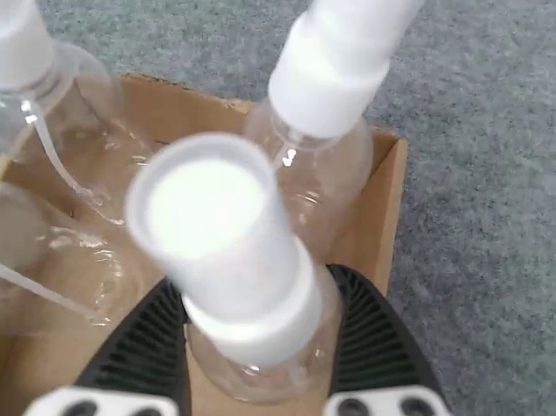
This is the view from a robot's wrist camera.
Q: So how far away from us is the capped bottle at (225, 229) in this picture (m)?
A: Somewhere near 0.057 m.
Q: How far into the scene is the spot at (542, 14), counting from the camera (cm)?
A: The depth is 25.2 cm.
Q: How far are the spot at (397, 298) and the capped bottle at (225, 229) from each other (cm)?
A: 14.7 cm
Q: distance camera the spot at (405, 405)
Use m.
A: I'd say 0.073 m.
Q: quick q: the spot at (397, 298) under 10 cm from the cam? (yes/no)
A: No
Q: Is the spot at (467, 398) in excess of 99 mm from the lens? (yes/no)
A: Yes
